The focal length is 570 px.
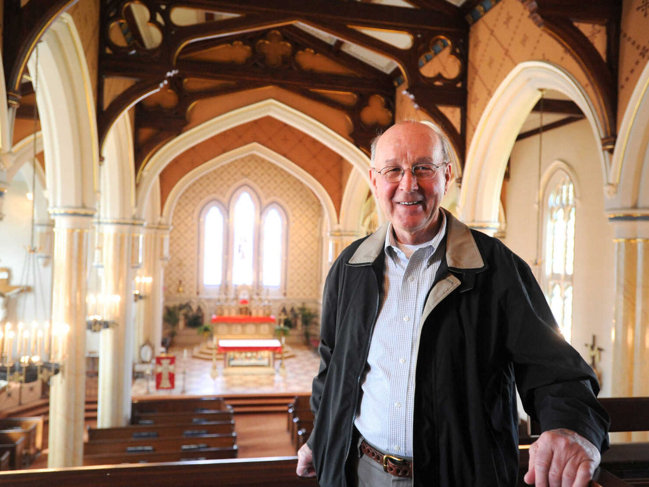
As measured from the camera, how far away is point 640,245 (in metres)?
4.99

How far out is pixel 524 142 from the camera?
453 inches

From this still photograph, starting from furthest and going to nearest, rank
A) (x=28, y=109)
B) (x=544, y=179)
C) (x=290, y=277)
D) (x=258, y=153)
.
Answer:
1. (x=290, y=277)
2. (x=258, y=153)
3. (x=544, y=179)
4. (x=28, y=109)

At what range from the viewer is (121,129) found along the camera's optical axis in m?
9.20

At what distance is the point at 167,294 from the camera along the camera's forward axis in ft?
60.8

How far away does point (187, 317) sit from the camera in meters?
18.5

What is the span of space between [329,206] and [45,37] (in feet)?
27.8

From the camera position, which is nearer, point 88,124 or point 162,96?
point 88,124

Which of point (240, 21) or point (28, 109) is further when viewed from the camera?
point (28, 109)

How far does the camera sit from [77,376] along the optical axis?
6895mm

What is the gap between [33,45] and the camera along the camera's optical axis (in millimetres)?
4557

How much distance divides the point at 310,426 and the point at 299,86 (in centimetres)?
573

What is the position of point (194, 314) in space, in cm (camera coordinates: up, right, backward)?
(-231, -423, -1858)

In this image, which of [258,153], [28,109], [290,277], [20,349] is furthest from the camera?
[290,277]

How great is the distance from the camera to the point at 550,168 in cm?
1062

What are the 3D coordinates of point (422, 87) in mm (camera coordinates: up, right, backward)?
(2080, 1306, -7666)

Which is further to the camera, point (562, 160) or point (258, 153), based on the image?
point (258, 153)

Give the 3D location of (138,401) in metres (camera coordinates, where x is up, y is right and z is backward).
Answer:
(-3.04, -3.58, -11.01)

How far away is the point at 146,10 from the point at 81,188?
317 centimetres

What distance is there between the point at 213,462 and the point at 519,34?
6.04m

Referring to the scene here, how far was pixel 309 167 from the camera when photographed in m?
13.3

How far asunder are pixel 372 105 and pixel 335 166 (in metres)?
3.37

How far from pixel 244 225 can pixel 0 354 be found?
559 inches
